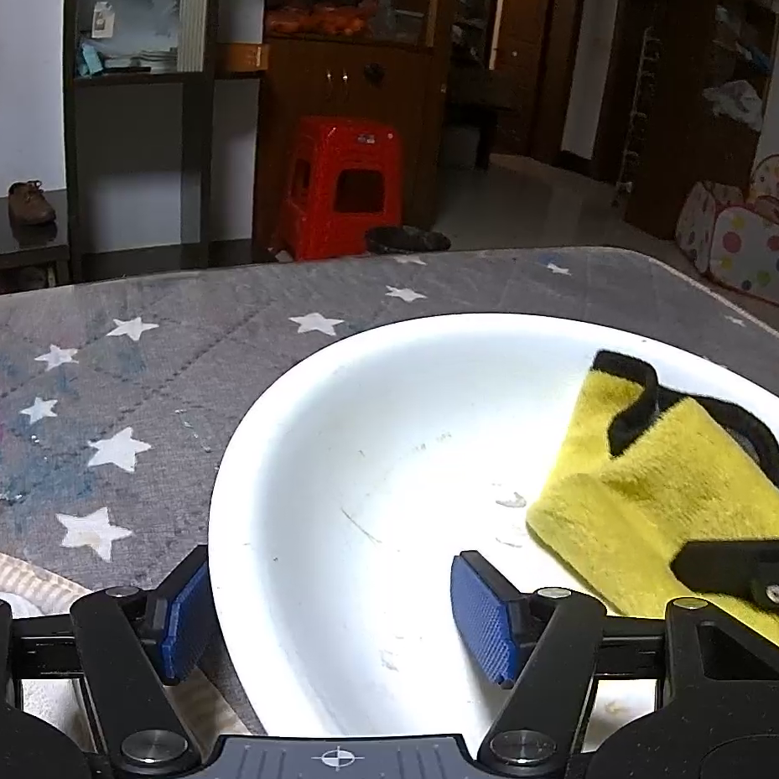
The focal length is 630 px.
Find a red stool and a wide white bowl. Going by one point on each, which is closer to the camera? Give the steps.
Red stool: at (343, 184), depth: about 194.4 cm
Wide white bowl: at (404, 449), depth: about 21.3 cm
Compare the depths: 21.3 < 194.4
Closer to the camera: wide white bowl
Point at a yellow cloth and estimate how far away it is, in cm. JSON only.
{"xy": [618, 516], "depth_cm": 17.4}
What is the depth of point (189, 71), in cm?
151.1
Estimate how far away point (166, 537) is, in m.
0.181
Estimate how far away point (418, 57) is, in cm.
216.3
